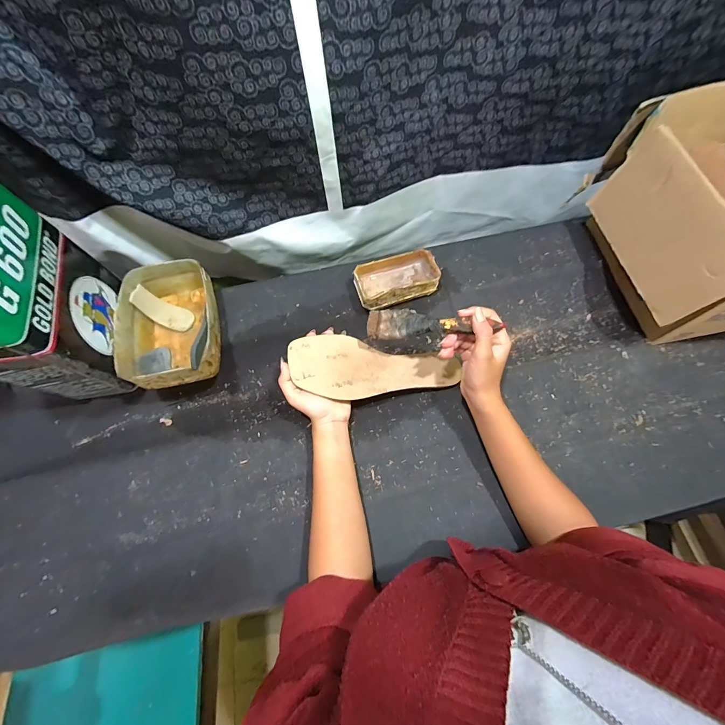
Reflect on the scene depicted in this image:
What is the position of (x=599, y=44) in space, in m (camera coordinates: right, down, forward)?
(0.364, -0.488, 0.511)

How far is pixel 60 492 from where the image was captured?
447mm

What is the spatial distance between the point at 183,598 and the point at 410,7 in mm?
792

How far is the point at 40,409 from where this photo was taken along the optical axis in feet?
1.647

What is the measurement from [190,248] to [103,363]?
456 mm

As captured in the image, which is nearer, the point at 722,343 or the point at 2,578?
the point at 2,578

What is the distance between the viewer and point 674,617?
0.188m

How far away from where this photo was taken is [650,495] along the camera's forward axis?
0.421 meters

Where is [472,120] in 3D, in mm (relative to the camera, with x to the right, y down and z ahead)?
(196, -433, 596)

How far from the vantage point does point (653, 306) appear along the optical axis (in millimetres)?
444

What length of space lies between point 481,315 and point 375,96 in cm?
38.9

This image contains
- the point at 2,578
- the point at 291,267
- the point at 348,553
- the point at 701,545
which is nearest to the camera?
the point at 348,553

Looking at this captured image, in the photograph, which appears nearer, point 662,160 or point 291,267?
point 662,160

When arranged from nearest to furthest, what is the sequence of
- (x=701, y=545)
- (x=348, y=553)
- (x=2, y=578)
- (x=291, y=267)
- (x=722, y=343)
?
(x=348, y=553)
(x=2, y=578)
(x=722, y=343)
(x=291, y=267)
(x=701, y=545)

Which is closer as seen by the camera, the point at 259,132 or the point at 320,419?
the point at 320,419

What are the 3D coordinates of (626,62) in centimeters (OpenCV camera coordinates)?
(42.8, -48.6, 53.9)

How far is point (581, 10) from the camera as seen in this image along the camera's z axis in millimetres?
473

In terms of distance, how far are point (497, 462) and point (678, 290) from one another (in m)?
0.316

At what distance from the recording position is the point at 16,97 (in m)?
0.416

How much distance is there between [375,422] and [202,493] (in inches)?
9.82

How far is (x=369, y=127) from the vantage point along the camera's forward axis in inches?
21.32

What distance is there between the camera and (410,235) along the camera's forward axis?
82.9cm

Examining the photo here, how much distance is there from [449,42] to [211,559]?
0.784 metres
